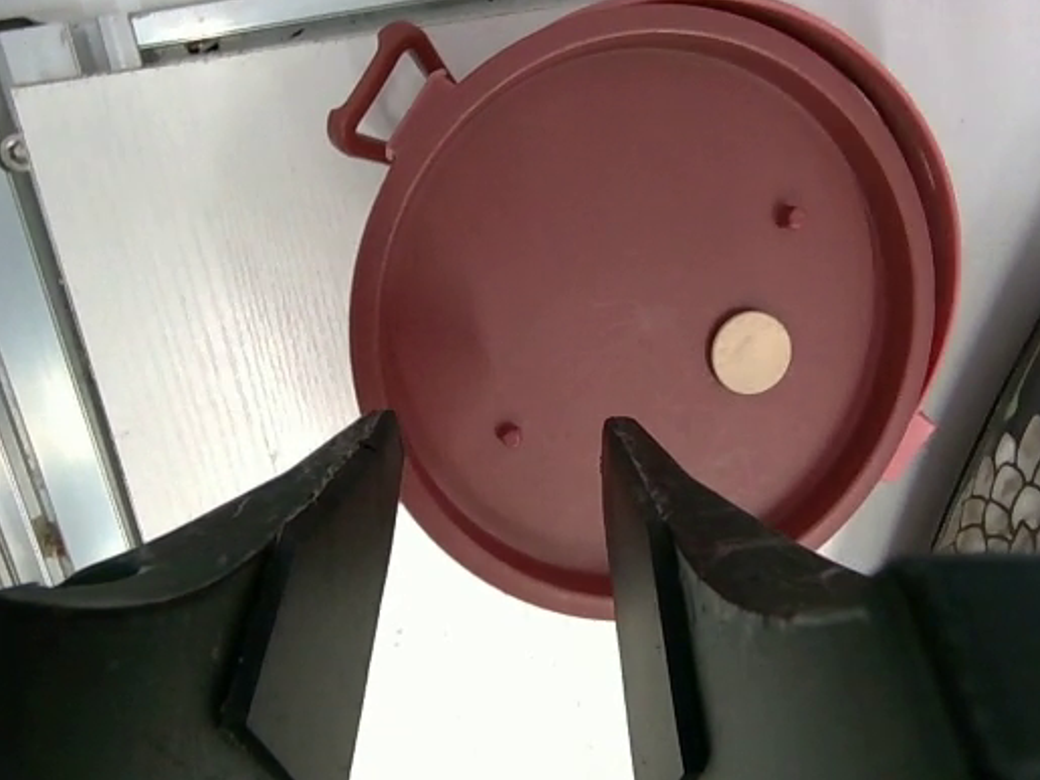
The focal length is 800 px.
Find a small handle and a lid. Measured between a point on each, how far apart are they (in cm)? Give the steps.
Small handle: pixel (400, 37), depth ≈ 20.5 cm
Lid: pixel (655, 215), depth ≈ 18.9 cm
Difference across the image ≈ 8.0 cm
Depth difference = 20.5 - 18.9 = 1.6 cm
Total distance = sqrt(difference across the image^2 + depth difference^2) = sqrt(8.0^2 + 1.6^2) = 8.2 cm
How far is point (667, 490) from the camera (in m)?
0.103
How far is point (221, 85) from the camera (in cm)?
23.4
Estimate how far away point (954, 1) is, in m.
0.250
